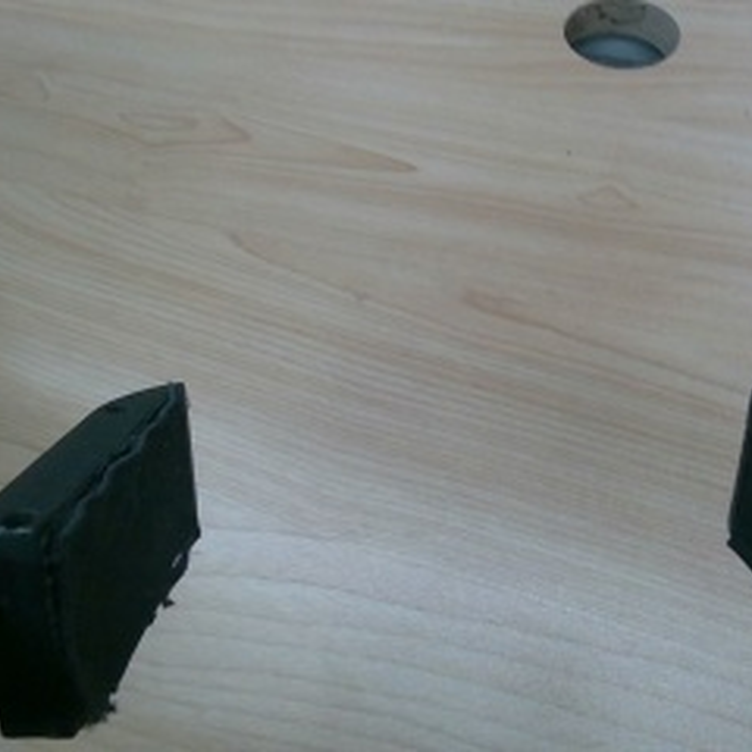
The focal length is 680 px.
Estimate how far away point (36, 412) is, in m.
0.23
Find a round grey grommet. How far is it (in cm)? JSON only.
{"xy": [625, 32], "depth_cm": 30.4}
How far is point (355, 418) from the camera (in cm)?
22.0
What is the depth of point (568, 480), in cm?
20.6
